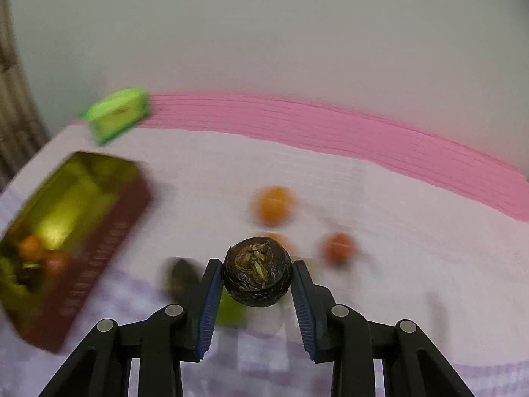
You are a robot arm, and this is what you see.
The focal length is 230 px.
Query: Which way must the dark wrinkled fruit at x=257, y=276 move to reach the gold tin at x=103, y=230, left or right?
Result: left
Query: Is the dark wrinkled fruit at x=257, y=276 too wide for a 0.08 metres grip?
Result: no
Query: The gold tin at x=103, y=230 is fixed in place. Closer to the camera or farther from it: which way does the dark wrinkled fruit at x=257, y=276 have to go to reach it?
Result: farther
